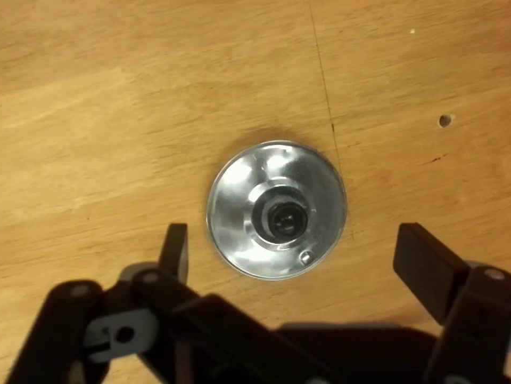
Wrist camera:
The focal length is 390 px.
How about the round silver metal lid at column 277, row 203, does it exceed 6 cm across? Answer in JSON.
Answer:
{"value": true}
